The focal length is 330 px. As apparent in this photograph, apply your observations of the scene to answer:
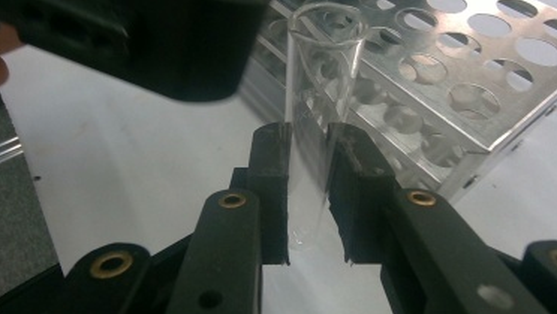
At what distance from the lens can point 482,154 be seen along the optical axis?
0.108 meters

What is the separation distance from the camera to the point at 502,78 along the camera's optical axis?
4.91 inches

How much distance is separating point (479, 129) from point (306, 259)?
97mm

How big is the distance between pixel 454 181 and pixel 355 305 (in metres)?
0.071

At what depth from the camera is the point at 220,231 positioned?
0.209 ft

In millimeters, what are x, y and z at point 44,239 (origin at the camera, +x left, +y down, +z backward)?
(621, 221, -870)

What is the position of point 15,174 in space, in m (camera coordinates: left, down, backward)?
(0.791, 0.052, -0.987)

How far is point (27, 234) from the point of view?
0.879m

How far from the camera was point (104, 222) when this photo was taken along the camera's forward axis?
177 mm

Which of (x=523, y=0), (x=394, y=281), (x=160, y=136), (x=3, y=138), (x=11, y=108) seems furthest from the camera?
(x=3, y=138)

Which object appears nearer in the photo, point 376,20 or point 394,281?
point 394,281

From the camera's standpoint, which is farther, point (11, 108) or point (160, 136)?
point (11, 108)

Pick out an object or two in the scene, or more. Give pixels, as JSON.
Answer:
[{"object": "clear glass test tube", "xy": [319, 109]}]

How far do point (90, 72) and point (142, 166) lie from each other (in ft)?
0.344

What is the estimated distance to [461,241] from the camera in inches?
2.35

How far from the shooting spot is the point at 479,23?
0.477ft

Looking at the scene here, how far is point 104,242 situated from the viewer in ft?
0.559

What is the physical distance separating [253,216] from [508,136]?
0.098m
